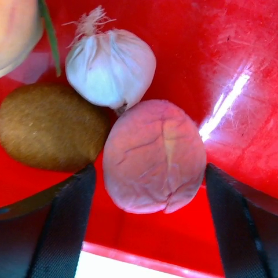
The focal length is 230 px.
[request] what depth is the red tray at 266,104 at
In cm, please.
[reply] 15.4 cm, roughly.
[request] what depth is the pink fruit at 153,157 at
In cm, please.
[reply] 11.7 cm, roughly.
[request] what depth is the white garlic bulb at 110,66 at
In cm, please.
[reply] 11.1 cm, roughly.
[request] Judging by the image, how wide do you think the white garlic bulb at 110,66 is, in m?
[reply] Close to 0.046 m.
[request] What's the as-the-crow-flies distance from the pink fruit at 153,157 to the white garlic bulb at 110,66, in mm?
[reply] About 50 mm apart.
